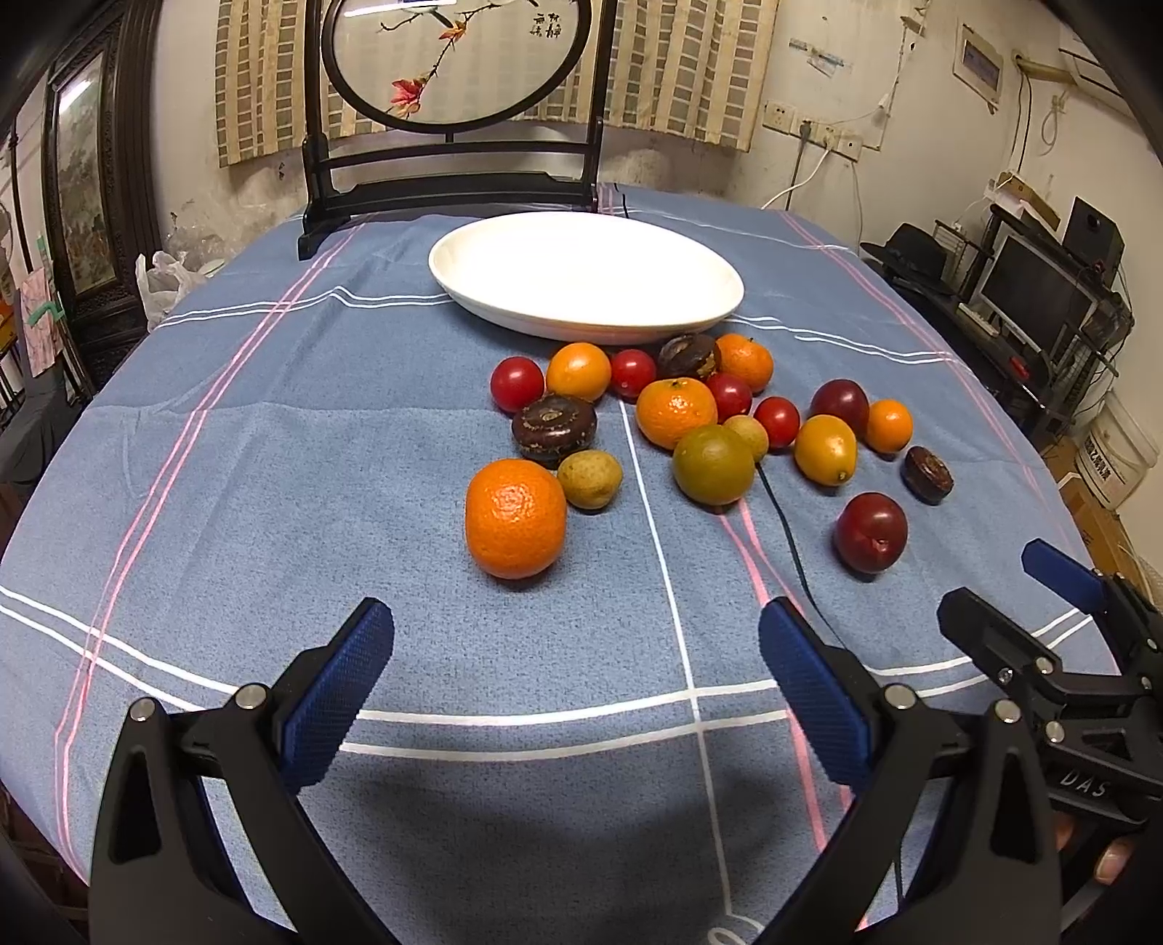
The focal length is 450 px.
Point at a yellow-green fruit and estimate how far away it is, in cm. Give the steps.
Pixel: (591, 474)
Endpoints: (580, 451), (604, 506)
Size in the image = sqrt((604 - 580)^2 + (506 - 451)^2) = 60 px
Actual size ≈ 2.6 cm
Distance = focal length * actual size / size in the image = 450 * 2.6 / 60 = 19.5 cm
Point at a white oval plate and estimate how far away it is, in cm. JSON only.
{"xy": [554, 273], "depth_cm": 36.5}
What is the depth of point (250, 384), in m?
0.243
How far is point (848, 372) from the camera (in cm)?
31.9
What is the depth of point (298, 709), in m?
0.061
